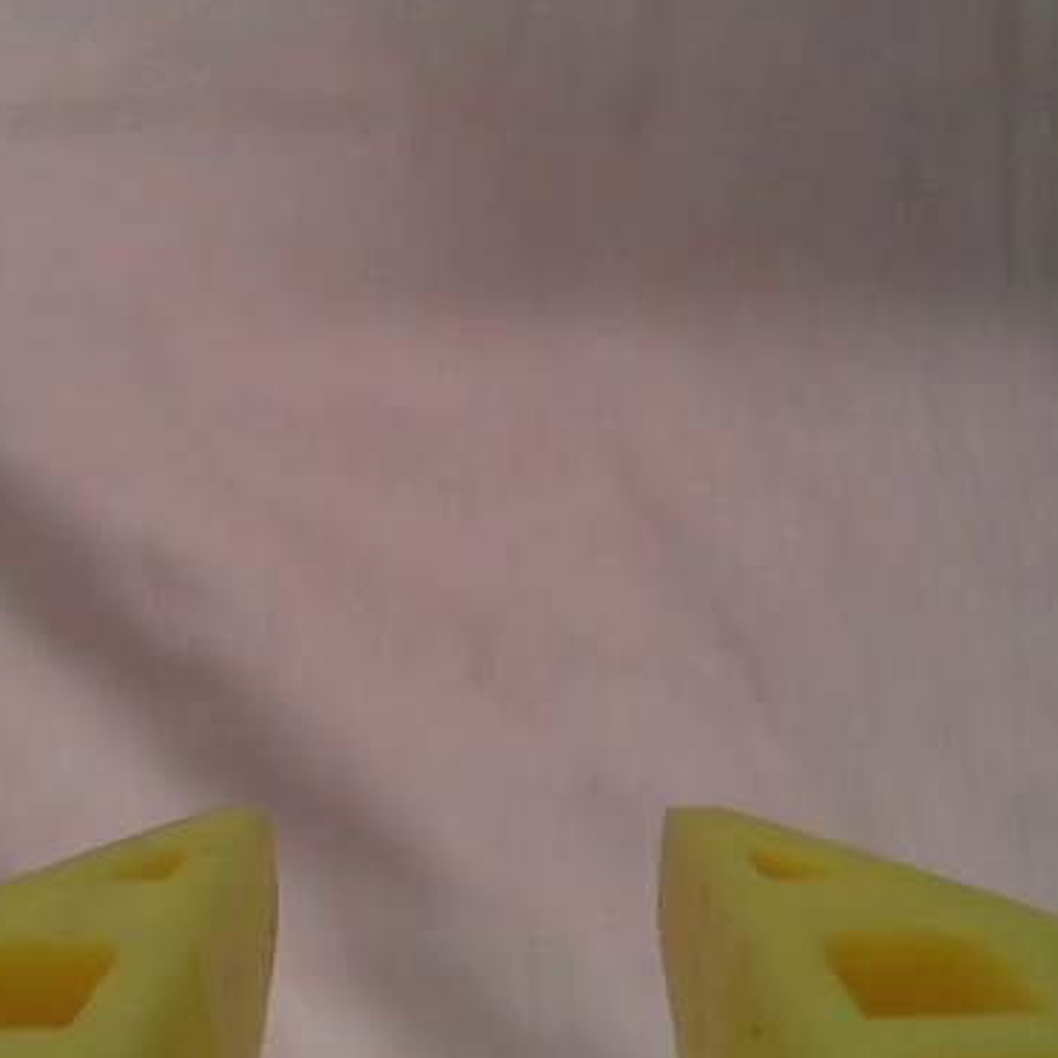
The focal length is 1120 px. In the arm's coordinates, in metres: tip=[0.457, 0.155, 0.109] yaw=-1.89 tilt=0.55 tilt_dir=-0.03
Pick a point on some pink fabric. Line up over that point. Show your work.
Pink fabric: pixel (470, 337)
Spot straight below the gripper: (559, 695)
Error right in the picture ≈ -0.015 m
Error up in the picture ≈ 0.060 m
Picture right, in the arm's axes = (cos(yaw), sin(yaw)) = (cos(-1.89), sin(-1.89)) = (-0.314, -0.949)
Picture up, in the arm's axes = (-sin(yaw), cos(yaw)) = (0.949, -0.314)
Move = error right × picture right + error up × picture up = -0.015 × (-0.314, -0.949) + 0.060 × (0.949, -0.314) = (0.062, -0.005) m
Target = tip + move = (0.457, 0.155) + (0.062, -0.005) = (0.519, 0.150) m
Distance to move = √(0.062² + (-0.005)²) = 0.062 m
Lined up to begin with (within 0.02 m)? 0.062 ≥ 0.02, so no
